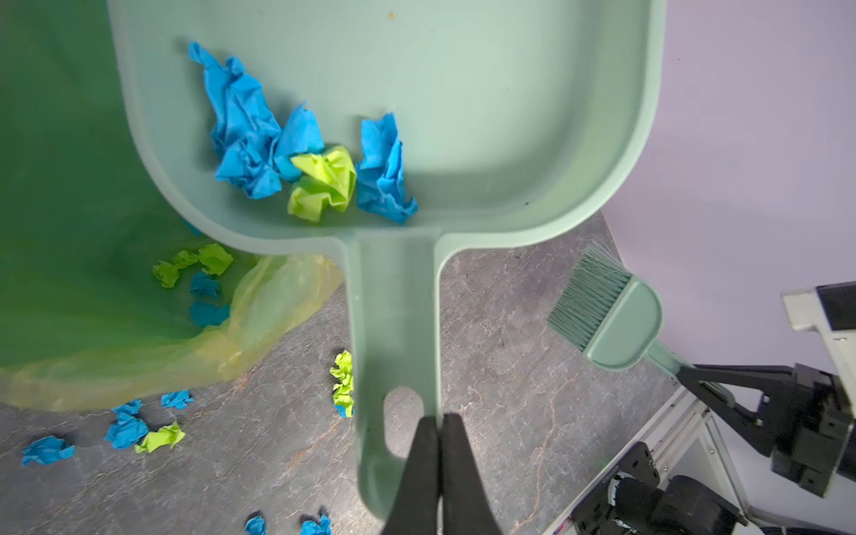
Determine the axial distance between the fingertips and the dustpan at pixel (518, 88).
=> roughly 7 centimetres
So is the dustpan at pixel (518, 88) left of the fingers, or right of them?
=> right
